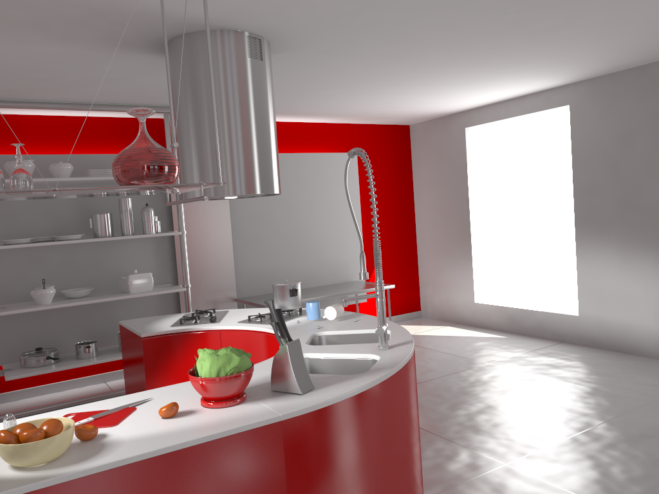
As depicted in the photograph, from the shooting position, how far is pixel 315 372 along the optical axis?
2593mm

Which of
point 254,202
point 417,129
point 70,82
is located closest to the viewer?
point 70,82

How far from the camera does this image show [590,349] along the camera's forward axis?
5571 millimetres

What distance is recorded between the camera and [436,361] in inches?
218

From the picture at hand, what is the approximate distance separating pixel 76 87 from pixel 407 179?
4.42 meters

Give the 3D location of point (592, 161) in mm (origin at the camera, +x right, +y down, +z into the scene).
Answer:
(2513, -815, 5456)

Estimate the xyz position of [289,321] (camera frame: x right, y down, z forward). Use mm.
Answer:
(-237, 445, 3416)

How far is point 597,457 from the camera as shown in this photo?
129 inches

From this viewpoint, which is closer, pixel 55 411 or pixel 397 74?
pixel 55 411

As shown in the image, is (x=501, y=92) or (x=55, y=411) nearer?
(x=55, y=411)

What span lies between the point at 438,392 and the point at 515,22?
2797mm

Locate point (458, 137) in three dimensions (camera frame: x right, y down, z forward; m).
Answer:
(1.56, -1.33, 6.90)

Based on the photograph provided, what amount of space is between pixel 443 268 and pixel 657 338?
2741 millimetres

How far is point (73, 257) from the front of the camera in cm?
519

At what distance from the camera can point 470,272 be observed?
693cm

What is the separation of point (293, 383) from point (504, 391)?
3011 mm

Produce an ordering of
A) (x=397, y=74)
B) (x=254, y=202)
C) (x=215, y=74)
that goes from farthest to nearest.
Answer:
1. (x=254, y=202)
2. (x=397, y=74)
3. (x=215, y=74)

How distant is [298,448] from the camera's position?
1860 millimetres

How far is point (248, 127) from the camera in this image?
335cm

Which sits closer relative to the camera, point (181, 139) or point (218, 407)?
point (218, 407)

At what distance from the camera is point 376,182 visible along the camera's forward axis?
7.35 m

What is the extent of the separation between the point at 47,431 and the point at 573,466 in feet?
9.11

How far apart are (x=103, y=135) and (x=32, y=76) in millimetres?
1632
